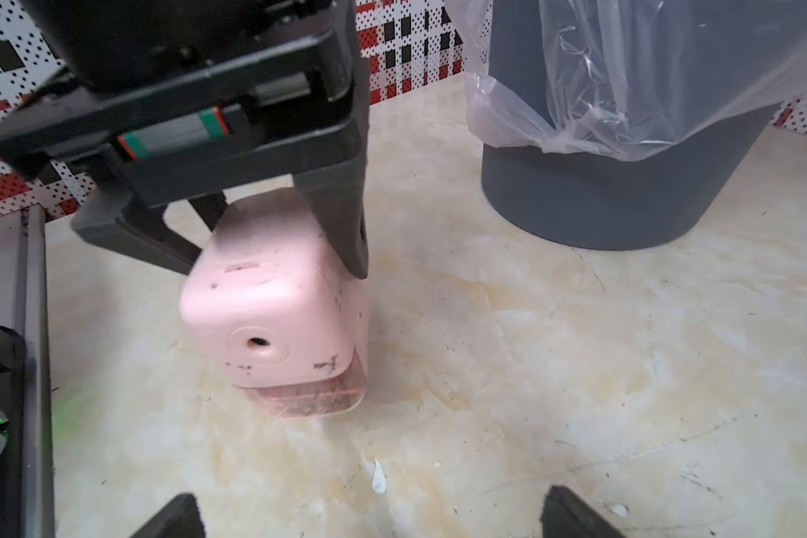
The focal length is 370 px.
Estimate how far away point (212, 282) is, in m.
0.127
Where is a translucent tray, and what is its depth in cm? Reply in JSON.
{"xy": [304, 398], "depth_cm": 16.1}
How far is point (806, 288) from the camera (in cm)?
26.2
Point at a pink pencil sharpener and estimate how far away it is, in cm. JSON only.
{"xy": [270, 310], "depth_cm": 12.2}
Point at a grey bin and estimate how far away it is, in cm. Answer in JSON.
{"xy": [598, 201], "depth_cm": 27.2}
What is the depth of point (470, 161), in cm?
41.6
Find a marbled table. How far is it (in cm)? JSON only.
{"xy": [581, 384], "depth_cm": 22.8}
